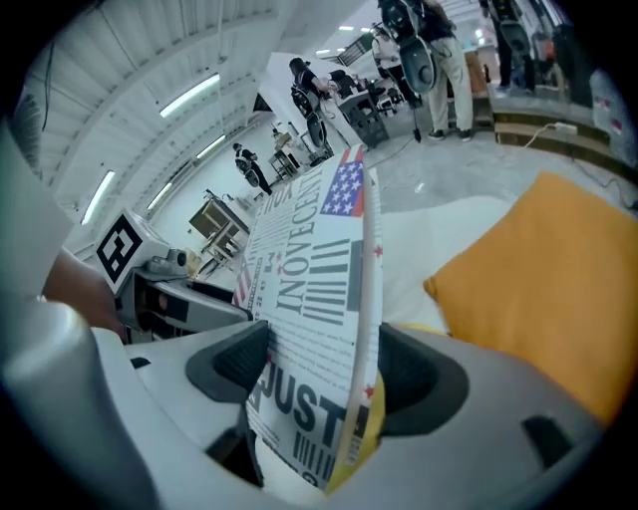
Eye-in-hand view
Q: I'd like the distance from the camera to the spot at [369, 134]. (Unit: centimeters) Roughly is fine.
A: Along the camera's viewing axis, the spot at [369, 134] is 196 cm out.
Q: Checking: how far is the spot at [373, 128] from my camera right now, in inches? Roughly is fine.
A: The range from the camera to the spot at [373, 128] is 73 in.
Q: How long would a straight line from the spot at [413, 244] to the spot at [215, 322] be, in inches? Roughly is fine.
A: The actual distance between the spot at [413, 244] and the spot at [215, 322] is close to 14 in.
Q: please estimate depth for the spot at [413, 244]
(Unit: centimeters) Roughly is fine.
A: Along the camera's viewing axis, the spot at [413, 244] is 29 cm out.
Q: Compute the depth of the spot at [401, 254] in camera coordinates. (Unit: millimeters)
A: From the viewpoint of this photo, the spot at [401, 254] is 291 mm away.
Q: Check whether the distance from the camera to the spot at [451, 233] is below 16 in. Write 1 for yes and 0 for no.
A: 1
